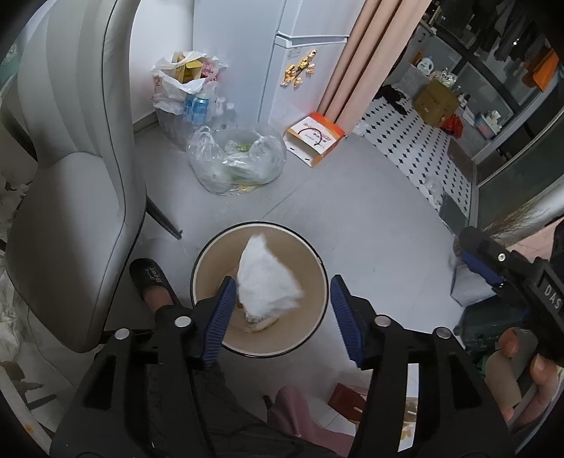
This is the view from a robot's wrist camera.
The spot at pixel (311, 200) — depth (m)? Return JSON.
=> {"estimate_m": 0.956}
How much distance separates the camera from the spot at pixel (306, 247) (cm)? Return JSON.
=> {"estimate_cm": 40.2}
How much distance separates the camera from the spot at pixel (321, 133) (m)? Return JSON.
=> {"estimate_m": 0.993}
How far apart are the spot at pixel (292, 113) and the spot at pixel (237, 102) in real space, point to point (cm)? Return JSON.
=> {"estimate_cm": 25.2}
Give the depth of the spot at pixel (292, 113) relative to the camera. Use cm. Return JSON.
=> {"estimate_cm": 89.3}
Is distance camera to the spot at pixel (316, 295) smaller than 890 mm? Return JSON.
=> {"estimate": true}
